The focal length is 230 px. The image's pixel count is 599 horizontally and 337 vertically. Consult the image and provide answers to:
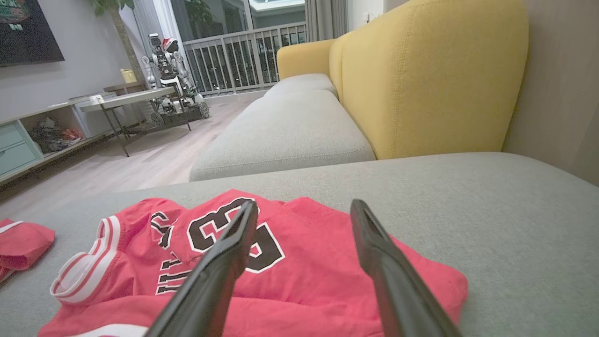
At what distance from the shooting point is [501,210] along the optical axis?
0.285 metres

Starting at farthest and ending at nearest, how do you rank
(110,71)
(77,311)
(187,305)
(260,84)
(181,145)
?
(260,84) → (110,71) → (181,145) → (77,311) → (187,305)

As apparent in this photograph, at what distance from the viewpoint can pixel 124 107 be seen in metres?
2.873

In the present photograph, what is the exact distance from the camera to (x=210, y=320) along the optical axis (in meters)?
0.062

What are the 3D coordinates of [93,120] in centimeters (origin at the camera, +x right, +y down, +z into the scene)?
(-202.8, -66.0, 219.3)

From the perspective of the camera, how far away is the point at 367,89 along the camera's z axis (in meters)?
0.754

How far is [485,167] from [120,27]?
397.4 centimetres

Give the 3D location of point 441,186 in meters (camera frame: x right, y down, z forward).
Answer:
(0.216, -0.002, 0.348)

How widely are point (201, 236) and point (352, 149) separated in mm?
494

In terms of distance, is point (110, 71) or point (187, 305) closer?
point (187, 305)

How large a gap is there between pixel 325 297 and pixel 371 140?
0.605m

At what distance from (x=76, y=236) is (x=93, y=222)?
0.131 ft

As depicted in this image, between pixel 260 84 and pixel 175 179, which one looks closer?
pixel 175 179

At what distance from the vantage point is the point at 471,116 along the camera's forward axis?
0.531 metres

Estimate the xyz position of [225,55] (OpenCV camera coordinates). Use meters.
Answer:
(-1.218, -2.159, 3.752)

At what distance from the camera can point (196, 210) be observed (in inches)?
10.32

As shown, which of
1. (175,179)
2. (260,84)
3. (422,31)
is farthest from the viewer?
(260,84)

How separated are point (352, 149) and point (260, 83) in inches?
148.02

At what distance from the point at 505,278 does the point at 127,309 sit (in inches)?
13.64

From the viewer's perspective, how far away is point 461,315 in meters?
0.187

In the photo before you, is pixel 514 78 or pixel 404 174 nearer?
pixel 404 174

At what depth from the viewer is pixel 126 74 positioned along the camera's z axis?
269.9cm

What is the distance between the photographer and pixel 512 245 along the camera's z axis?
9.35 inches
